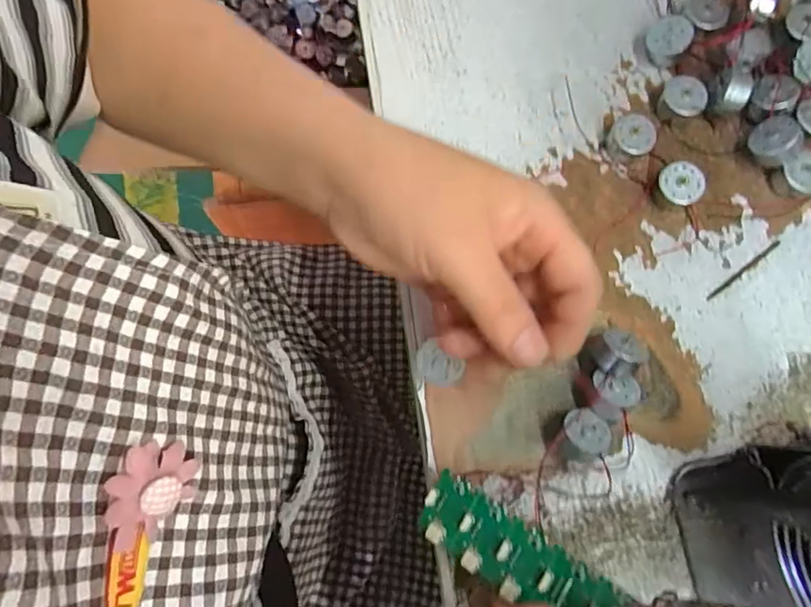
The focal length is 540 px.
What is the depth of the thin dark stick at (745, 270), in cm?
28.6
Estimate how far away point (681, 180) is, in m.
0.281
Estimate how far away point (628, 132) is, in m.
0.286
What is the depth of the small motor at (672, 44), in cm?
30.3
